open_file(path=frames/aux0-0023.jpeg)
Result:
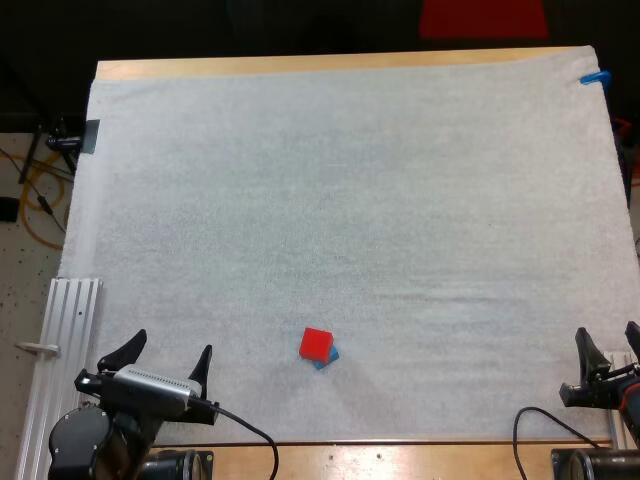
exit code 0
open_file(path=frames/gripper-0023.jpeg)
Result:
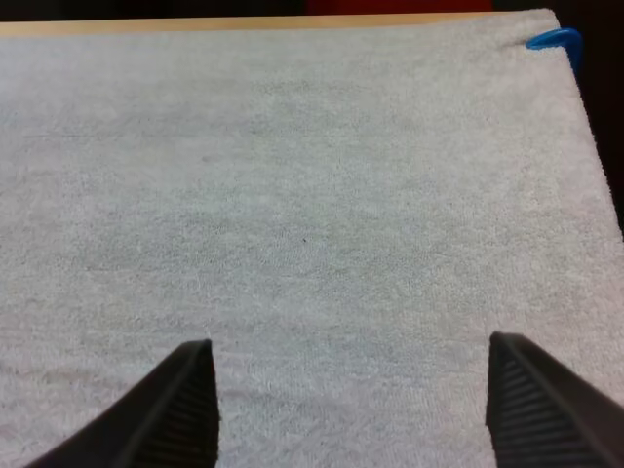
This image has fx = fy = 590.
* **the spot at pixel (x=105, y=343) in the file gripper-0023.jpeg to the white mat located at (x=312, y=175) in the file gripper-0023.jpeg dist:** 21 cm
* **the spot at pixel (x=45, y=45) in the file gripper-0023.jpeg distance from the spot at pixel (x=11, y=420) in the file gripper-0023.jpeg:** 47 cm
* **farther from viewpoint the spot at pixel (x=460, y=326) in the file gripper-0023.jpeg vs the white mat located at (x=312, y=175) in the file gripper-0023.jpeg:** the white mat located at (x=312, y=175) in the file gripper-0023.jpeg
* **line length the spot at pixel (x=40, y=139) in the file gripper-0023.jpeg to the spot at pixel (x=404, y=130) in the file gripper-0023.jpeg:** 33 cm
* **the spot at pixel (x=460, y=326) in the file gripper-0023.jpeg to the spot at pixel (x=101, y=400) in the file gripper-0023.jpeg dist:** 23 cm
